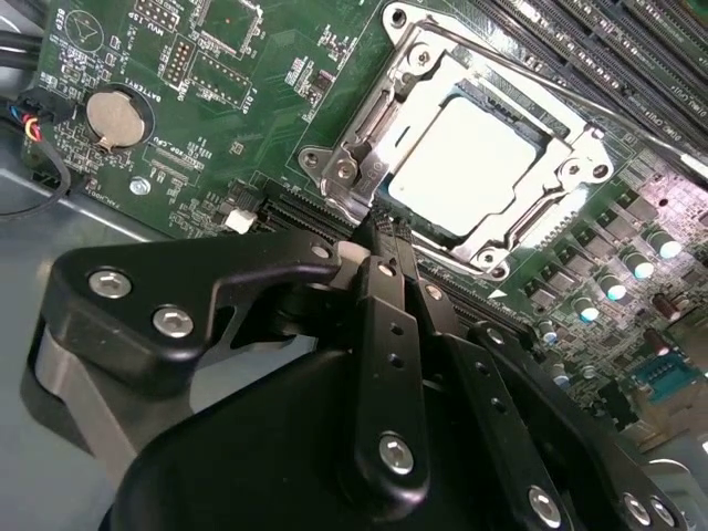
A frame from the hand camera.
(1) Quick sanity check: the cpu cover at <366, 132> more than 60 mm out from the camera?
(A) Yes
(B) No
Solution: A
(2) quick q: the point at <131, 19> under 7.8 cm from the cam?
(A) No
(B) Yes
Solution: A
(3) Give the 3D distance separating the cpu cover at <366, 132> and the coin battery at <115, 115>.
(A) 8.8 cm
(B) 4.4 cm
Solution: A
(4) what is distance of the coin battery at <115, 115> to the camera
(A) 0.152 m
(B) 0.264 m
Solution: A
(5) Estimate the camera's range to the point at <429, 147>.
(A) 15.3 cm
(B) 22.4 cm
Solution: A
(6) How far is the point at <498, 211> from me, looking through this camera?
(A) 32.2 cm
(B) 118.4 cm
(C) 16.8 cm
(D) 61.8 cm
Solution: C
